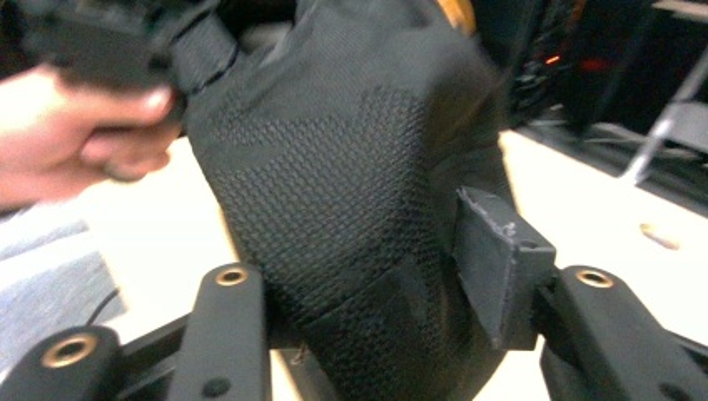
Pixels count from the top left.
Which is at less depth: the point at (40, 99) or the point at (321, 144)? The point at (321, 144).
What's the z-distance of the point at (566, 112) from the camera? 74.2 inches.
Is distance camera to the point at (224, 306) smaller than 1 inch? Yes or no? No.
